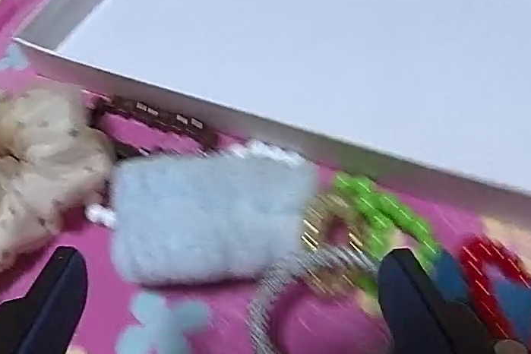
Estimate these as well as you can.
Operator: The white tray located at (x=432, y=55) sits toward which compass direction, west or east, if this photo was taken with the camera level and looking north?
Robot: east
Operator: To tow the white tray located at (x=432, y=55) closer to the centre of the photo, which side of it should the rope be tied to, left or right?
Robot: left
